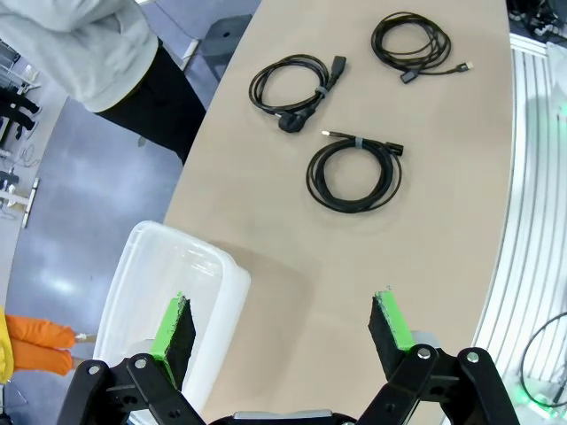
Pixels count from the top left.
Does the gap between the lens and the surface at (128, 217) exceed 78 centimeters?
Yes
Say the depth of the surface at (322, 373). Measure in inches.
I'd estimate 18.0 inches.
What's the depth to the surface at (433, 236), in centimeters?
Roughly 45.2 centimeters from the viewpoint.
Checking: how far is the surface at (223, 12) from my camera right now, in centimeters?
Its depth is about 200.1 centimeters.
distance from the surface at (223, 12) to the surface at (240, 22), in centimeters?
~88.8 centimeters
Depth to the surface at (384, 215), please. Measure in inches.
Looks like 19.1 inches.
